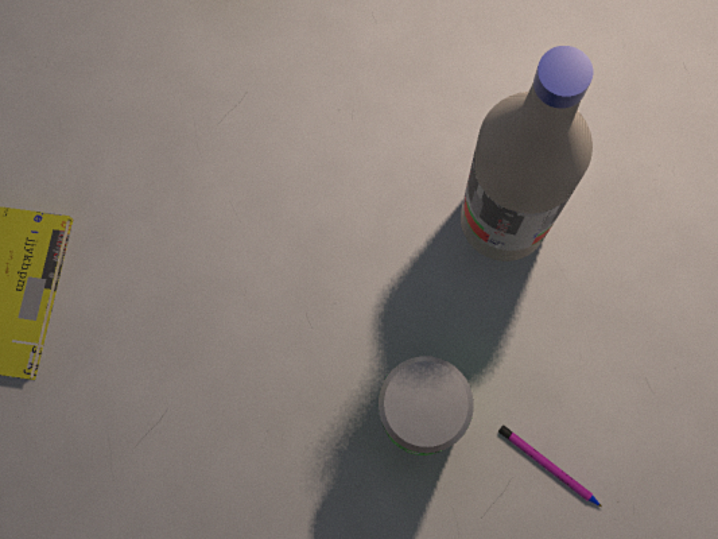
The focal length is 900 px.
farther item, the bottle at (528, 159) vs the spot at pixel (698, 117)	The spot at pixel (698, 117)
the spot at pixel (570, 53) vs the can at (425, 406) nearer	The spot at pixel (570, 53)
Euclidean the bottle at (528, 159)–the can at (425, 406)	18.6 centimeters
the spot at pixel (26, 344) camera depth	76.1 centimeters
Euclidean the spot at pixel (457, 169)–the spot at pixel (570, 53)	30.6 centimeters
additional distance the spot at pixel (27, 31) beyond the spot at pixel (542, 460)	10.9 centimeters
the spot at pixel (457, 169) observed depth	78.9 centimeters
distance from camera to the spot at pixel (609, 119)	79.3 centimeters
